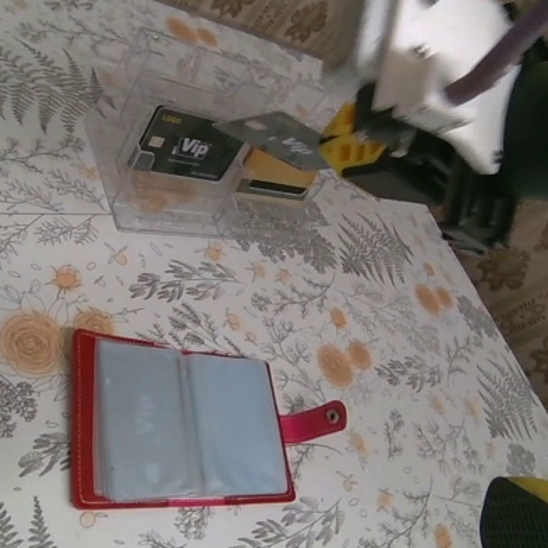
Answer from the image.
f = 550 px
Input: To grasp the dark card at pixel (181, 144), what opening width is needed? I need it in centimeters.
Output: approximately 4.9cm
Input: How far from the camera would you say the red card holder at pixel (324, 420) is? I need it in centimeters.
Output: approximately 38.7cm
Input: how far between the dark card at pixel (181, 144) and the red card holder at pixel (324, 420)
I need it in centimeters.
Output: approximately 22.8cm
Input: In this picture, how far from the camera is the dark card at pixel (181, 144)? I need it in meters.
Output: approximately 0.406m
